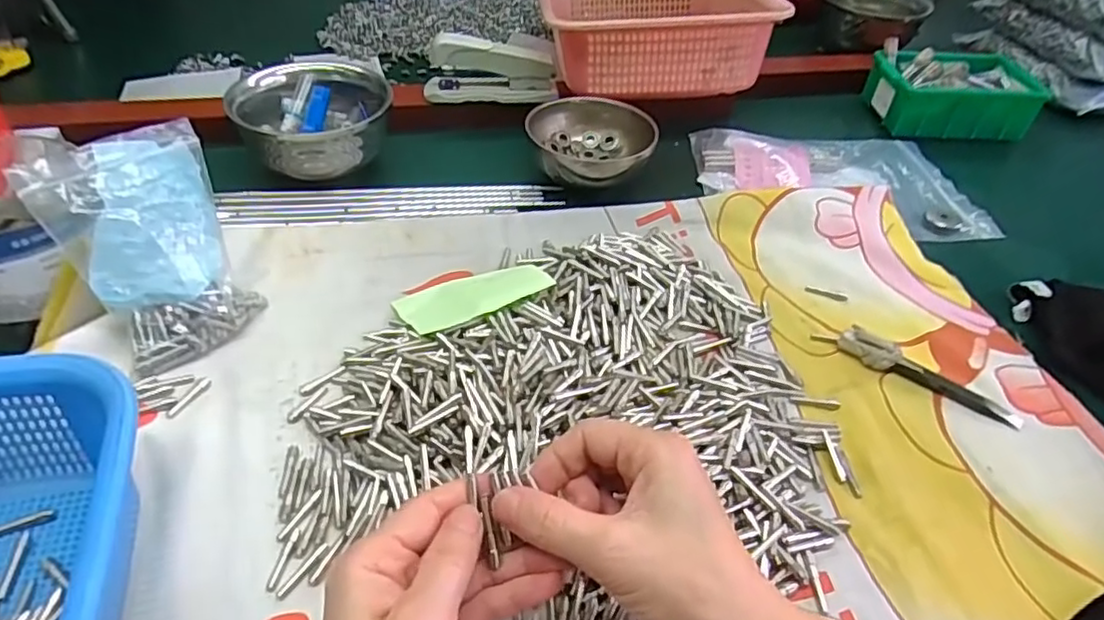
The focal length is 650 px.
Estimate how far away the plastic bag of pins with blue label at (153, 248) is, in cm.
38.2
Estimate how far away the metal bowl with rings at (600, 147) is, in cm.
55.8
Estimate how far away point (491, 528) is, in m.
0.26
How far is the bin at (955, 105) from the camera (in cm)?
68.2
